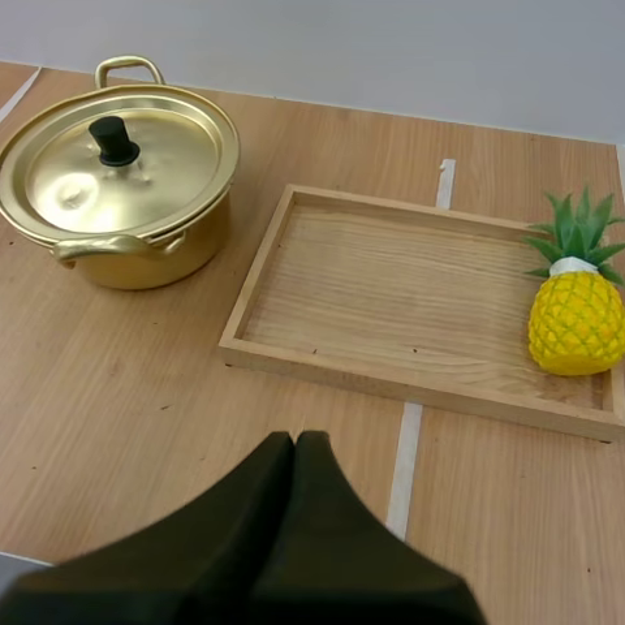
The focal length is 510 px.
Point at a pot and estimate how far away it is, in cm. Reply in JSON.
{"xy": [115, 179], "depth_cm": 34.2}
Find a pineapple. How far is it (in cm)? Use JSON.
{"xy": [578, 328], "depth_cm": 29.6}
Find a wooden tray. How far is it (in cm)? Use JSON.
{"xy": [396, 300], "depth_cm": 37.1}
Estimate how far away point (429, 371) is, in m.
0.339
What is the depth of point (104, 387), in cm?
33.9
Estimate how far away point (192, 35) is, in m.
0.484
